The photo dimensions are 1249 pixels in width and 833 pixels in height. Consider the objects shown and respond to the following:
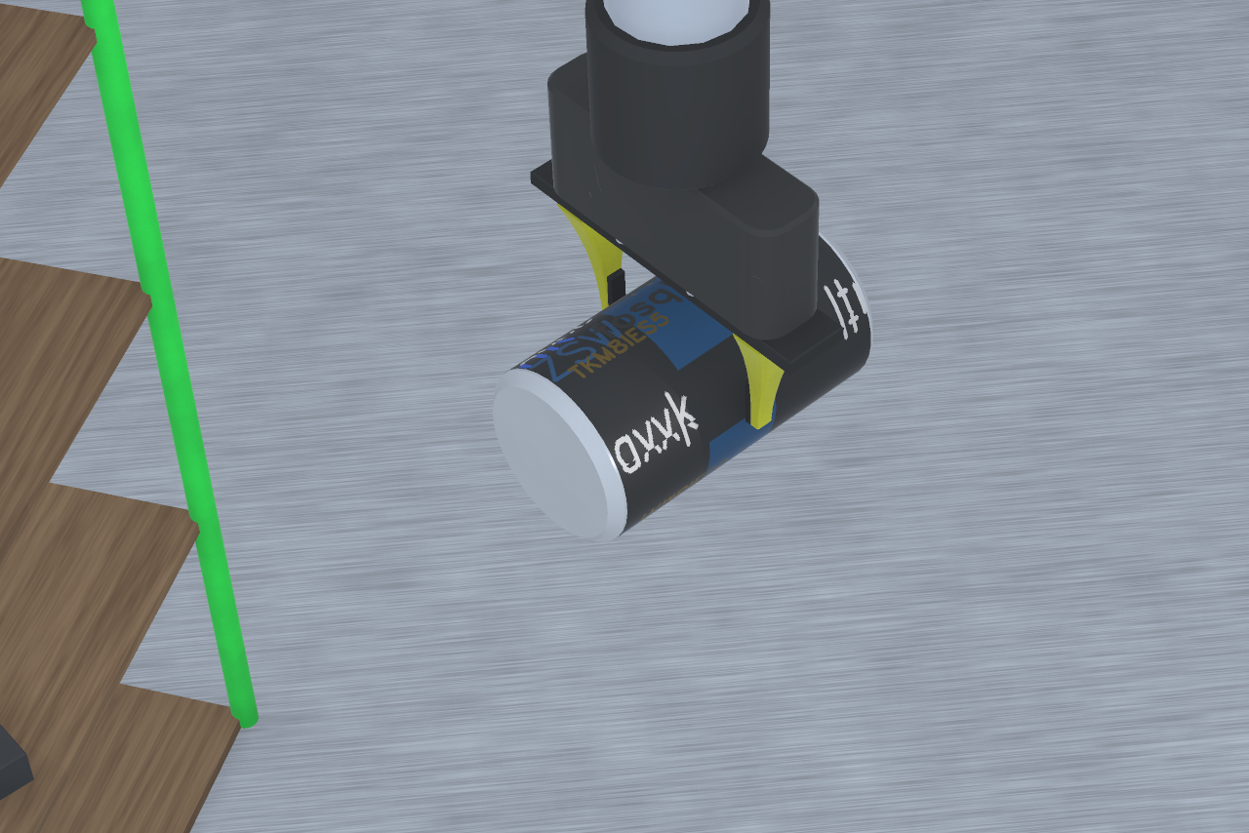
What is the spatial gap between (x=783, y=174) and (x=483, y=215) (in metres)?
1.46

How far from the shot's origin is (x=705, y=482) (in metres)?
2.18

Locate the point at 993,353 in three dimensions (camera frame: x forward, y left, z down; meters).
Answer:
(2.264, -0.274, -0.047)

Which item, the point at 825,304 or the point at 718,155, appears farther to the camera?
the point at 825,304

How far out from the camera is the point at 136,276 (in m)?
2.37

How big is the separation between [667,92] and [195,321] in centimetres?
145.5

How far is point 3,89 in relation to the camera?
5.226 feet

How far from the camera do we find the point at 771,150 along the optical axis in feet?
8.00

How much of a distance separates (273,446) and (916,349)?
48.1cm

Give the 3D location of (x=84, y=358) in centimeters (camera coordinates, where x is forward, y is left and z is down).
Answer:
(172.8, 30.6, -3.3)

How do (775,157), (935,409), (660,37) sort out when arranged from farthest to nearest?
(775,157)
(935,409)
(660,37)

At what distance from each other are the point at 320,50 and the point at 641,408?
161.5cm

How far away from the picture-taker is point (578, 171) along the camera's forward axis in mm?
993

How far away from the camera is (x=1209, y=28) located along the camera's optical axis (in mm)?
2524

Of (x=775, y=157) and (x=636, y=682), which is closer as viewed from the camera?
(x=636, y=682)

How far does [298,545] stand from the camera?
215.8 cm

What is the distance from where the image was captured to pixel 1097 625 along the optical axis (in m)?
2.07
